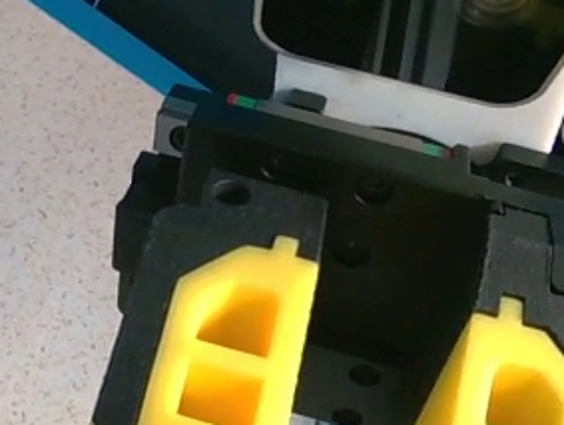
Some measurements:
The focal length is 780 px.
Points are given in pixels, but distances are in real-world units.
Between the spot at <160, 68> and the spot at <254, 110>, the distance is 25.1 inches.
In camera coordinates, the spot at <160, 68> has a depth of 29.6 inches.
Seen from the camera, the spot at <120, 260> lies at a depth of 6.1 inches.
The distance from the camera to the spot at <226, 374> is 4.2 inches.
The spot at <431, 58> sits 4.8 inches from the camera.
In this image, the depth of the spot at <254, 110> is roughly 5.3 inches.
